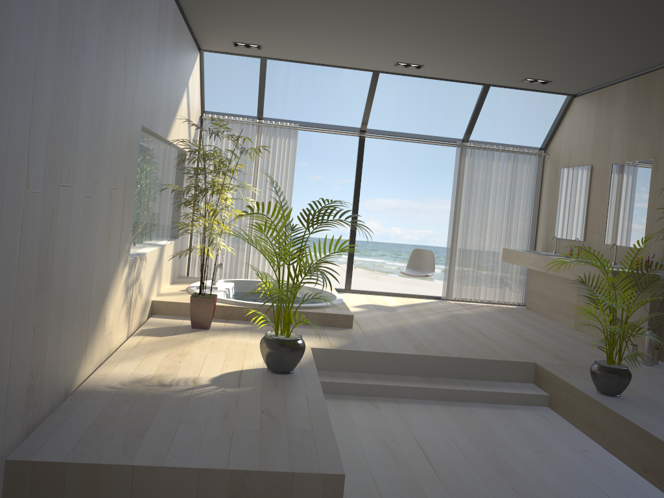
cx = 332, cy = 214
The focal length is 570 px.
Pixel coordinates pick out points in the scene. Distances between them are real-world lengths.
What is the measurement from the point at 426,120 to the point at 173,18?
1358 centimetres

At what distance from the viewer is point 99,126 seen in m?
3.13

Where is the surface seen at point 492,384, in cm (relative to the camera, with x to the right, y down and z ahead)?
(127, 134, 453)

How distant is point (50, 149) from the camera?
247cm

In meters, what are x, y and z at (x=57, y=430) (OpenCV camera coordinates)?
(-1.22, 0.96, 2.55)

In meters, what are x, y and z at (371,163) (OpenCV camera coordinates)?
(1.22, -1.60, 17.81)

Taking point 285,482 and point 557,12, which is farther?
point 557,12

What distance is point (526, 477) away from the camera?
10.3 ft

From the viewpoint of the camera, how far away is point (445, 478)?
3021 millimetres

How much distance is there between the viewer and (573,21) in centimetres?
457

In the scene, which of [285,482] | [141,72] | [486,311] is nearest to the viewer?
[285,482]

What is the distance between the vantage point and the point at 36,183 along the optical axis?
236 centimetres

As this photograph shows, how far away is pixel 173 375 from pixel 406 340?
87.8 inches

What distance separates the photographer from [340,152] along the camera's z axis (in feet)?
58.3

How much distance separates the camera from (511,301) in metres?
7.65

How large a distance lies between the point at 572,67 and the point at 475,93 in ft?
39.3

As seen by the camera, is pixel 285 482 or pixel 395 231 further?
pixel 395 231

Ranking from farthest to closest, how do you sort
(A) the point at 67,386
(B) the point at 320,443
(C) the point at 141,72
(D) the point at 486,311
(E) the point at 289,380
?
1. (D) the point at 486,311
2. (C) the point at 141,72
3. (E) the point at 289,380
4. (A) the point at 67,386
5. (B) the point at 320,443

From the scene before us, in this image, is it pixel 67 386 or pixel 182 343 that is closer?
pixel 67 386

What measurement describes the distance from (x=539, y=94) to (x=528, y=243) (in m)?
10.9

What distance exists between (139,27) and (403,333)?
133 inches

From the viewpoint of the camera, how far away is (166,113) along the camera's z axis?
4.96 metres

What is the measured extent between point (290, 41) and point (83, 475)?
15.2ft
